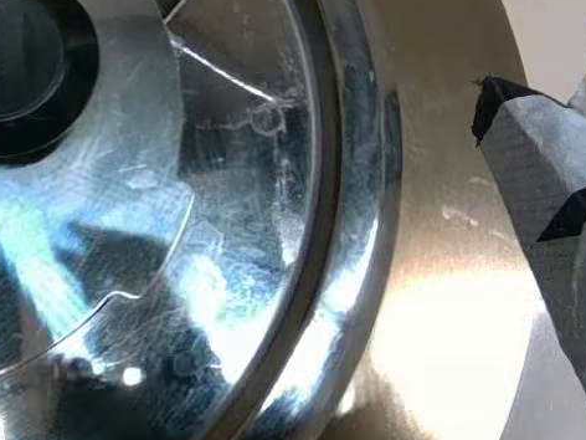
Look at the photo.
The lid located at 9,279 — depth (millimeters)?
174 millimeters.
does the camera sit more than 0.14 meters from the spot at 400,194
Yes.
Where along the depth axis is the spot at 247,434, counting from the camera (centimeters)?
Maybe 17.8 centimeters.
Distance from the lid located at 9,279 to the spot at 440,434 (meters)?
I get 0.100 meters.
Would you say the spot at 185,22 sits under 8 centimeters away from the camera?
No.
